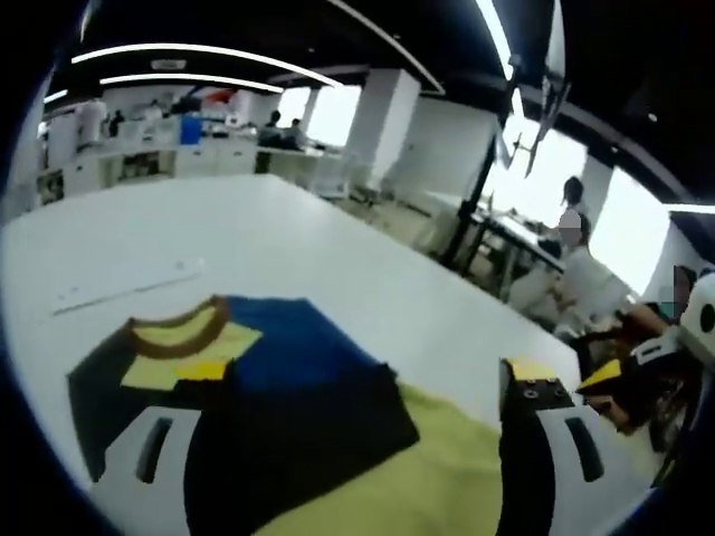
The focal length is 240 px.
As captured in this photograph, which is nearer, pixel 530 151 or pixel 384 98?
pixel 530 151

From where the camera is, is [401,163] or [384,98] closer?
[384,98]

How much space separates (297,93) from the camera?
483.3cm

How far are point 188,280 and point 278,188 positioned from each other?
0.56 m

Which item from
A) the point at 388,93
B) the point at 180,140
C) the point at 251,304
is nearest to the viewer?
the point at 251,304

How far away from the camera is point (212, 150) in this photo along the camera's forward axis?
61.90 inches

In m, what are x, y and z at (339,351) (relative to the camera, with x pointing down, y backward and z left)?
(0.091, -0.234, 0.029)

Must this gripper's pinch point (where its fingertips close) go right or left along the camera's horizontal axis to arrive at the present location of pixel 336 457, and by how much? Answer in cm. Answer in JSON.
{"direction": "left", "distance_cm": 2.0}

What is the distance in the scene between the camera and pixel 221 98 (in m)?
3.92

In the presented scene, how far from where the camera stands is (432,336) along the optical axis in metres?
0.31

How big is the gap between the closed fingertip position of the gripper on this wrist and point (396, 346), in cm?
16.1

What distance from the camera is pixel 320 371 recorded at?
0.21 metres

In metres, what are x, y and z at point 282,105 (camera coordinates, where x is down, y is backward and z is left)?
(-4.316, -5.143, 2.313)

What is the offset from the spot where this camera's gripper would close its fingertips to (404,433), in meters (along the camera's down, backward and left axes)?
(0.099, -0.044, -0.036)

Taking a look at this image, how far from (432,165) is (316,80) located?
3.53 metres

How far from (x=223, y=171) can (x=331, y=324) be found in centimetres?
211.9

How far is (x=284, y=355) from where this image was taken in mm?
212

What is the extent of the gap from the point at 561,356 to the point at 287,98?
7.05m

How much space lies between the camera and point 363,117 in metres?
3.69

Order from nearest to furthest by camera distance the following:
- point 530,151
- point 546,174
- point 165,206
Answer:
1. point 165,206
2. point 530,151
3. point 546,174

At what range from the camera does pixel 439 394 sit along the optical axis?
0.716 ft

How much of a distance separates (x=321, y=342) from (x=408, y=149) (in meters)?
4.74

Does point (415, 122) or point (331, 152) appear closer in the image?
point (331, 152)

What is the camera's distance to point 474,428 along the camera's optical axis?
0.596 ft

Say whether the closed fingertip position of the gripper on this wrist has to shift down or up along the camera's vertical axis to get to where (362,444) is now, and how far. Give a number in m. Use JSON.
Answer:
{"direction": "down", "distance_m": 0.096}

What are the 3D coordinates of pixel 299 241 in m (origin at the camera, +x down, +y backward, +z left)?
(-0.042, -0.447, 0.129)

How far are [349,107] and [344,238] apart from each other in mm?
5020
